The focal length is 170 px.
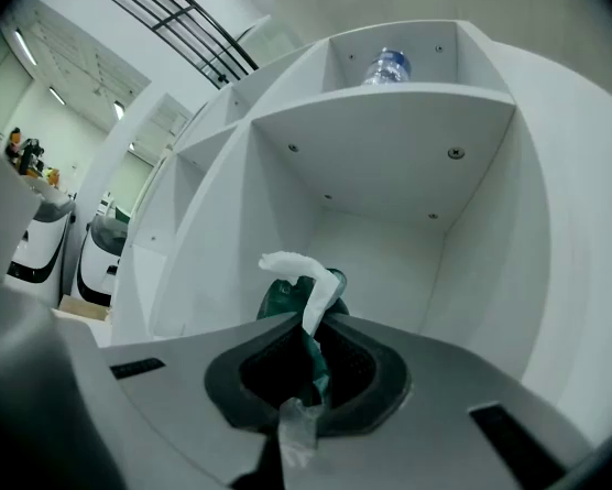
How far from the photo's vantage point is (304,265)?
0.108 meters

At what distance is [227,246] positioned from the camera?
207mm

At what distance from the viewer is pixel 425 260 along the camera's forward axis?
0.791 feet

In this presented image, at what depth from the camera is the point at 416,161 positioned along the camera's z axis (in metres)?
0.135

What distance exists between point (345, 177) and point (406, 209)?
4.25 inches

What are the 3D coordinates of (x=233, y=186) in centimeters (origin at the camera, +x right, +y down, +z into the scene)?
(-8.9, -7.0, 18.8)

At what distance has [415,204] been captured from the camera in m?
0.202

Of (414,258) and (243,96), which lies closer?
(414,258)

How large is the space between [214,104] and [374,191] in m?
0.611

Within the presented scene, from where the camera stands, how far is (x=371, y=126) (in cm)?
12.2

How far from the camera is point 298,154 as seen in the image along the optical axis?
8.22 inches

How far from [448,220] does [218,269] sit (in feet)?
1.079

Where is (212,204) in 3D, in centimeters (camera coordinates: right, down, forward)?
(-10.8, -4.6, 17.6)

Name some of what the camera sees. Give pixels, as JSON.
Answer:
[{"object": "white tissue", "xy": [321, 291]}, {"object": "clear bottle", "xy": [386, 64]}, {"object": "pack", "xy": [290, 304]}]

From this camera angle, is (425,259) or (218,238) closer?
(218,238)

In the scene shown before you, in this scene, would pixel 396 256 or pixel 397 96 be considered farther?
pixel 396 256

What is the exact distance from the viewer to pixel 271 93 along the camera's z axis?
0.593ft

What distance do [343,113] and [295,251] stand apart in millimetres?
245
